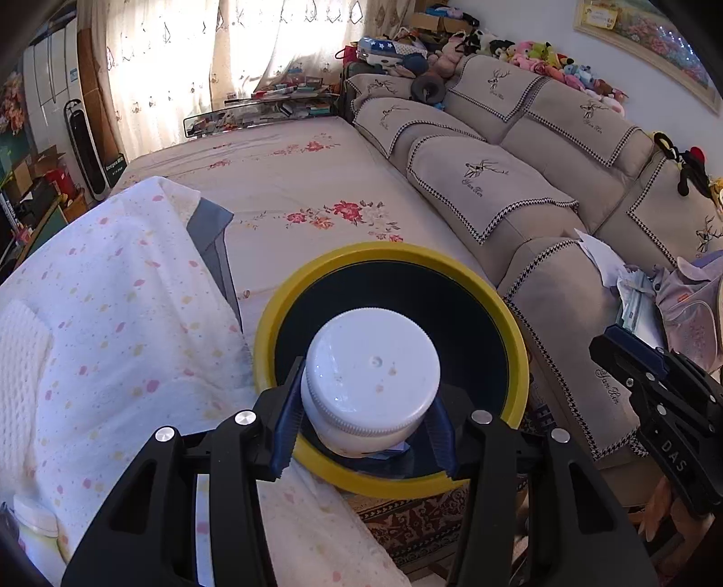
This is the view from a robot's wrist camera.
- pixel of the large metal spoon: not visible
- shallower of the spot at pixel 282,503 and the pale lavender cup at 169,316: not found
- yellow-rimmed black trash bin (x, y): 515,348
